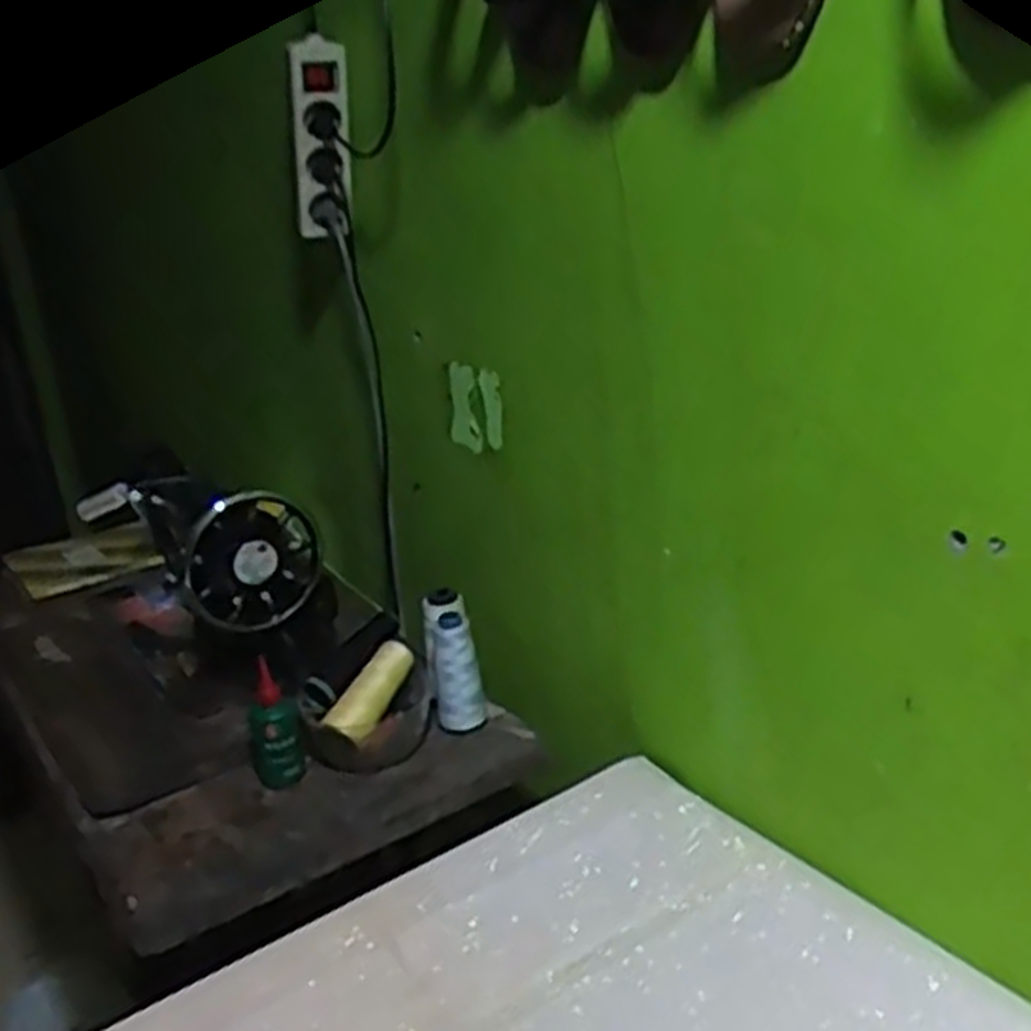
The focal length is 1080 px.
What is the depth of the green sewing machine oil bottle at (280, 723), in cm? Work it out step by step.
Edges: (263, 657), (282, 789)
Physical size ≈ 12.0 cm
Size in pixels = sqrt((282 - 263)^2 + (789 - 657)^2) = 133 px
Depth = focal length * physical size / size in pixels = 1080 * 12.0 / 133 = 97.4 cm
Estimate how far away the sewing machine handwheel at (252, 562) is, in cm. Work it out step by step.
Edges: (249, 491), (249, 634)
Physical size ≈ 13.7 cm
Size in pixels = 634 - 491 = 143 px
Depth = focal length * physical size / size in pixels = 1080 * 13.7 / 143 = 103.5 cm
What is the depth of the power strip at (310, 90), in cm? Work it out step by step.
Edges: (313, 33), (325, 239)
Physical size ≈ 19.1 cm
Size in pixels = sqrt((325 - 313)^2 + (239 - 33)^2) = 206 px
Depth = focal length * physical size / size in pixels = 1080 * 19.1 / 206 = 100.1 cm
